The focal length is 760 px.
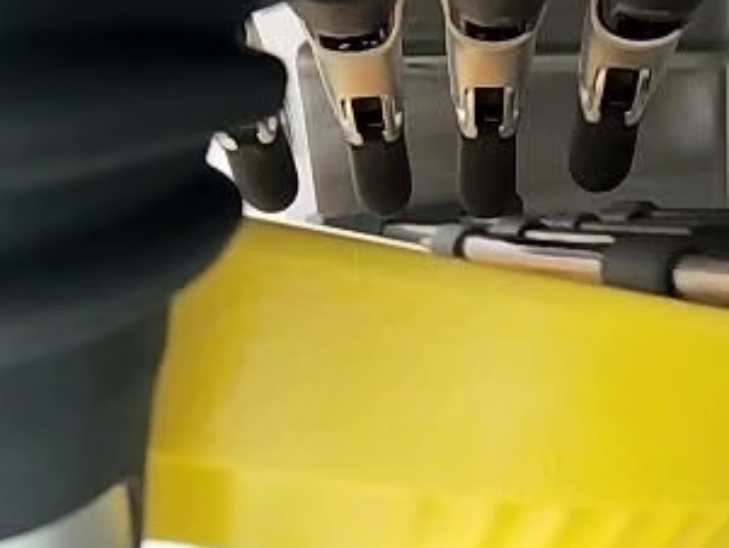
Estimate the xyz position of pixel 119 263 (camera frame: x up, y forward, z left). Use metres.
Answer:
(0.001, 0.058, 0.017)

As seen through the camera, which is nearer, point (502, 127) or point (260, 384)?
point (260, 384)

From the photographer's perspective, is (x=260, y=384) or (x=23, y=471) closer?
(x=23, y=471)

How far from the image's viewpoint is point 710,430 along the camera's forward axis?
11.7 centimetres

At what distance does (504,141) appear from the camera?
181 millimetres

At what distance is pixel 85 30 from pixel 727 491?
0.116 m

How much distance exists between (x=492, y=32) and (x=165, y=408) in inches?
3.49

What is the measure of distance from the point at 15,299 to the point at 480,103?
13.0cm

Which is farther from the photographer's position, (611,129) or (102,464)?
(611,129)

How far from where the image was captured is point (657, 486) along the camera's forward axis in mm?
116

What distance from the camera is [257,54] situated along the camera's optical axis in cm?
6.7

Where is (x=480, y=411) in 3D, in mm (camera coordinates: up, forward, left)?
(-20, 108, -17)

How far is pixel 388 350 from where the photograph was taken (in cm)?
10.7

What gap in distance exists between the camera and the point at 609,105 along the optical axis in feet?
0.469

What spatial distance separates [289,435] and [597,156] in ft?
0.313

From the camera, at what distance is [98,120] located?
5.2 cm

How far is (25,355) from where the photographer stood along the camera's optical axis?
5.8 centimetres

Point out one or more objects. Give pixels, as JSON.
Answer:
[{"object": "plate", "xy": [495, 435]}]
